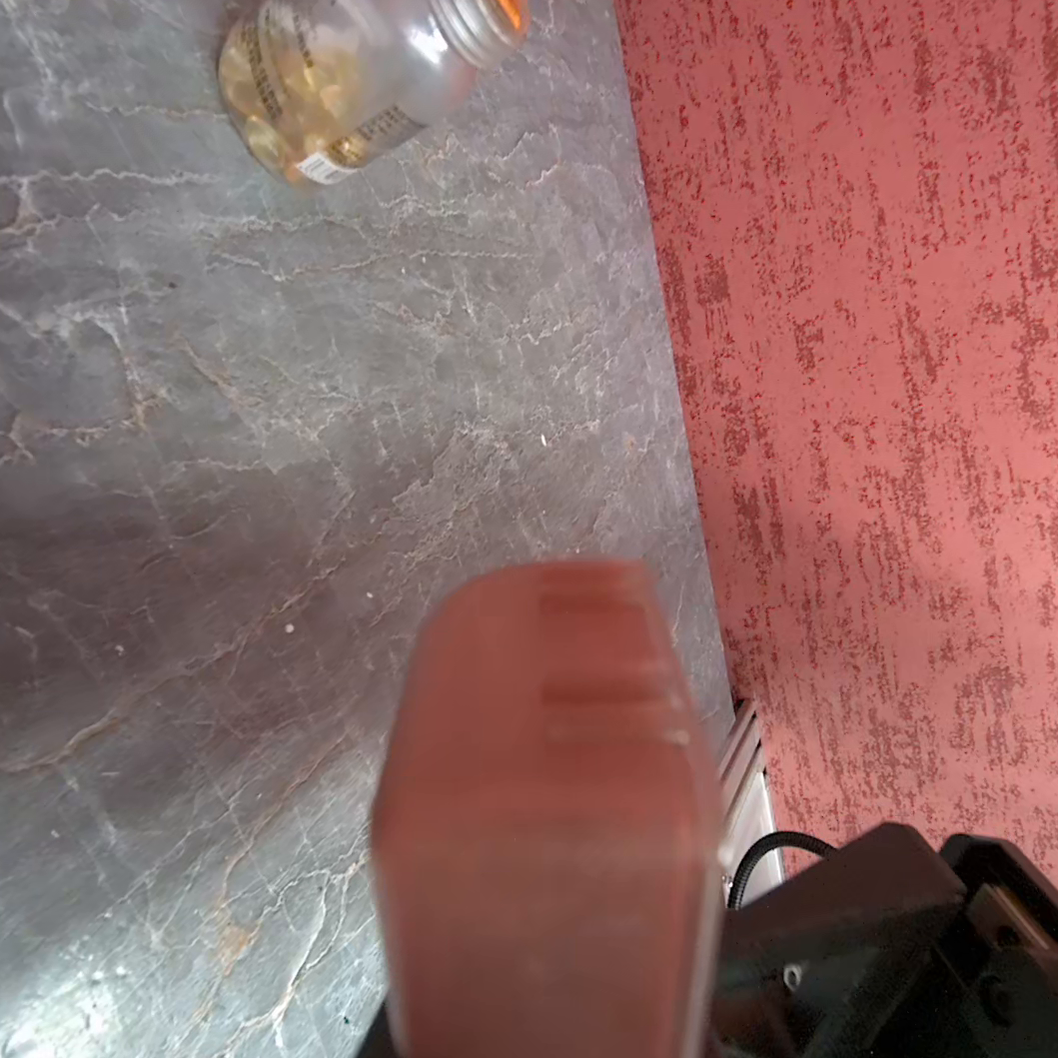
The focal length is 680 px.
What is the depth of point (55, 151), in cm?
17.6
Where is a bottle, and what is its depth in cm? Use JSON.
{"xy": [354, 58], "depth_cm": 20.1}
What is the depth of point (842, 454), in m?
0.621
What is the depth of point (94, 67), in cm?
18.8
